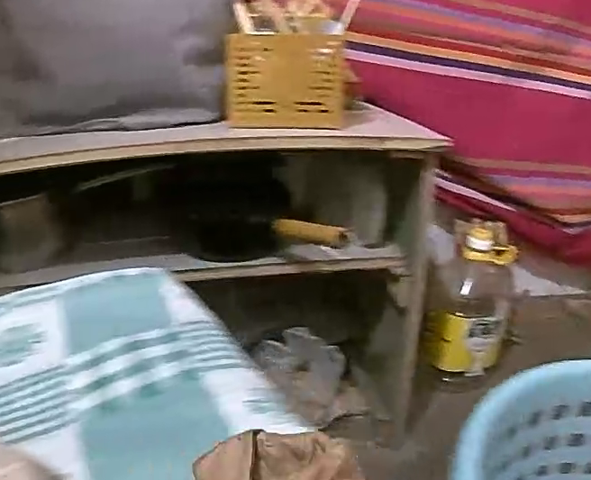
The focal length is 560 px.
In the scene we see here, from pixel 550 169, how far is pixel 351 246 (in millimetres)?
663

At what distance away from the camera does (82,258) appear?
84.2cm

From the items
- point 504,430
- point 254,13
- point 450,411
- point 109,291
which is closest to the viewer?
point 504,430

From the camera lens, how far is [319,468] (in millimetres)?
103

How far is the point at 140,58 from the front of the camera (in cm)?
73.2

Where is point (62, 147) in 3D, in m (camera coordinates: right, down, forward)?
(-0.308, -0.137, 0.700)

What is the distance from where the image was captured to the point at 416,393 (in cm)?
108.9

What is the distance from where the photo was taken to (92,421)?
28.5 centimetres

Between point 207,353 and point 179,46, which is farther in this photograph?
point 179,46

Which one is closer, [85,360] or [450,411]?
[85,360]

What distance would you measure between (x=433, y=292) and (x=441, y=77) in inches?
17.61

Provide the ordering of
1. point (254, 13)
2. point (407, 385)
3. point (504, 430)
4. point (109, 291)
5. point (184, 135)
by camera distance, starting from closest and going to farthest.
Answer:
1. point (504, 430)
2. point (109, 291)
3. point (184, 135)
4. point (254, 13)
5. point (407, 385)

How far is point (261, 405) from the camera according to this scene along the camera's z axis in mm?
297

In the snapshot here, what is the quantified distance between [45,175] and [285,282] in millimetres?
509

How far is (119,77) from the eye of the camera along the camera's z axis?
0.74m

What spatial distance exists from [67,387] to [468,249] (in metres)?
0.90

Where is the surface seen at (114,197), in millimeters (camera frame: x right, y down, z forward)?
(-332, -88, 999)

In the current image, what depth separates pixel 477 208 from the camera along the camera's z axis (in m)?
1.27

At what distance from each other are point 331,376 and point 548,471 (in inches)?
25.68

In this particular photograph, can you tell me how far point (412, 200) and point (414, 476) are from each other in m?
0.47

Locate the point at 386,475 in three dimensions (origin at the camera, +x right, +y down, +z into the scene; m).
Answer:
(0.160, 0.401, 0.893)

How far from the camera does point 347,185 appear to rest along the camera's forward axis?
2.804ft

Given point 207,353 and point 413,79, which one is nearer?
point 207,353
